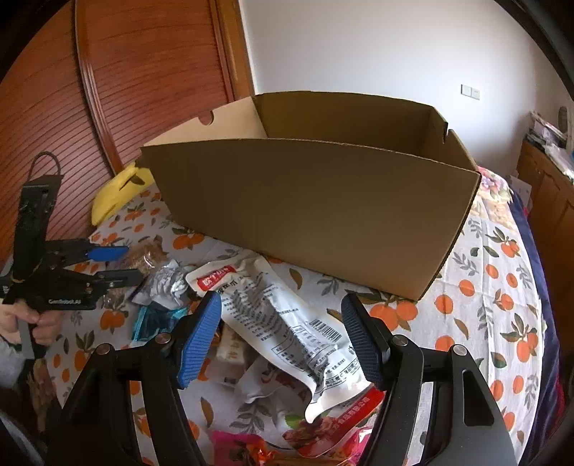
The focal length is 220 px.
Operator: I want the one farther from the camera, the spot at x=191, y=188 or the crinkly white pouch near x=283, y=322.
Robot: the spot at x=191, y=188
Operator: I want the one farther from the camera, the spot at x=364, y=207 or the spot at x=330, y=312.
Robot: the spot at x=330, y=312
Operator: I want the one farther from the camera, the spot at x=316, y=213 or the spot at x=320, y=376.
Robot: the spot at x=316, y=213
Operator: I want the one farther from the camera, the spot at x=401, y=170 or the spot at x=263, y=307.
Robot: the spot at x=263, y=307
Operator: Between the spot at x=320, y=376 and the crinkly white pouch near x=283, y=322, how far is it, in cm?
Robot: 4.5 cm
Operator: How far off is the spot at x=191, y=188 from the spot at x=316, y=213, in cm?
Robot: 12.7 cm
